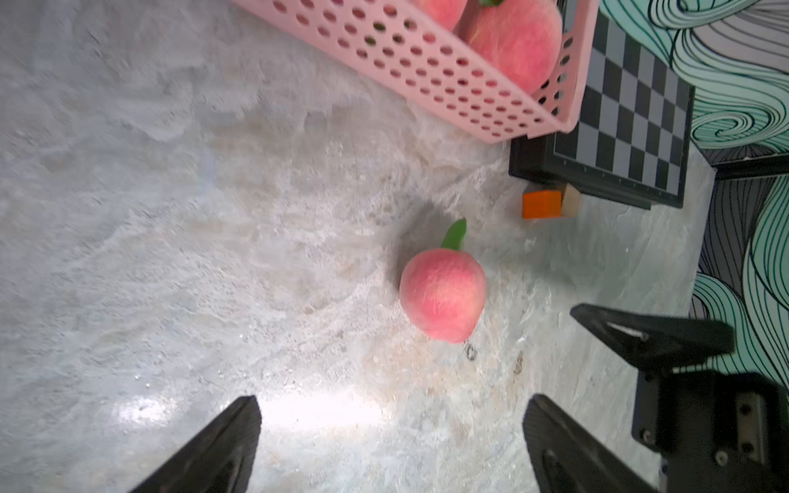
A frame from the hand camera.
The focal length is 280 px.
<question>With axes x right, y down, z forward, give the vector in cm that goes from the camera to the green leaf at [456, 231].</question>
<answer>(7.0, -1.9, 28.7)</answer>
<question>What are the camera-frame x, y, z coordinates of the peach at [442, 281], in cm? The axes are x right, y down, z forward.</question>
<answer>(4.3, 2.3, 22.3)</answer>
